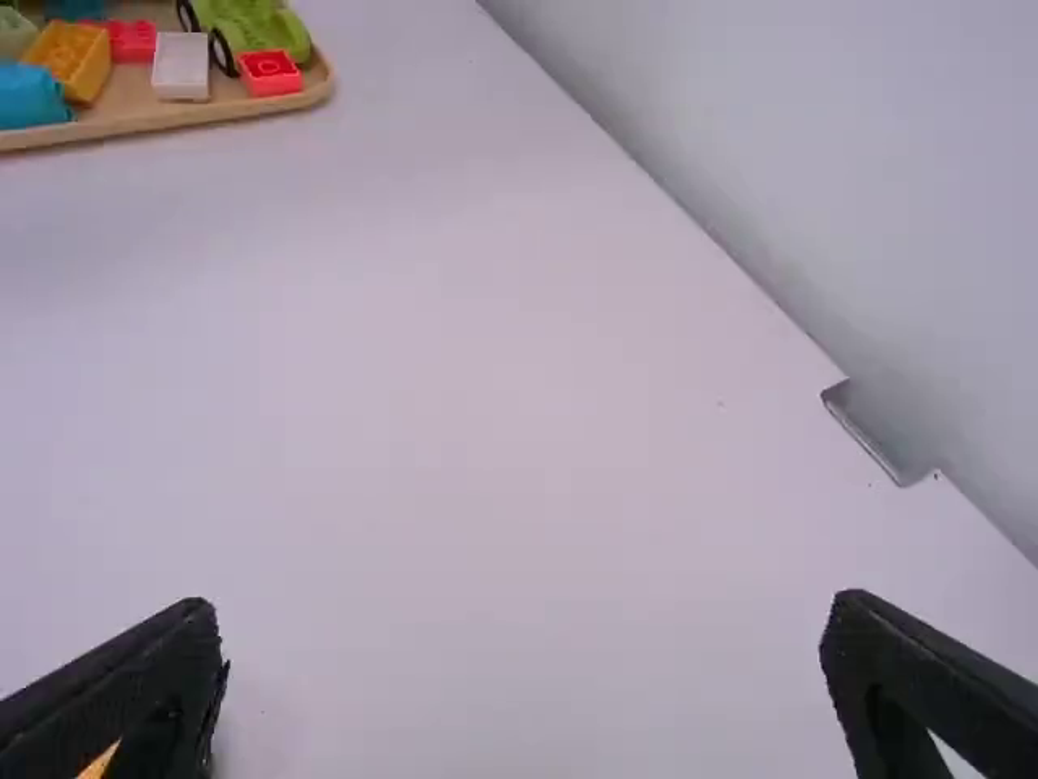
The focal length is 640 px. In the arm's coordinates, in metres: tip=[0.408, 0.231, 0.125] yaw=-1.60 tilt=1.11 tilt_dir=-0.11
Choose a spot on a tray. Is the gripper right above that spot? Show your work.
Tray: at (127, 109)
Spot straight below the gripper: (450, 773)
Offset right in the picture ≈ -0.227 m
Offset up in the picture ≈ 0.352 m
Picture right, in the arm's axes = (cos(yaw), sin(yaw)) = (cos(-1.60), sin(-1.60)) = (-0.029, -1.000)
Picture up, in the arm's axes = (-sin(yaw), cos(yaw)) = (1.000, -0.029)
Move = offset right × picture right + offset up × picture up = -0.227 × (-0.029, -1.000) + 0.352 × (1.000, -0.029) = (0.359, 0.217) m
Target = tip + move = (0.408, 0.231) + (0.359, 0.217) = (0.767, 0.448) m
Length of the move = √(0.359² + 0.217²) = 0.419 m
Lined up (within 0.02 m)? 0.419 ≥ 0.02, so no
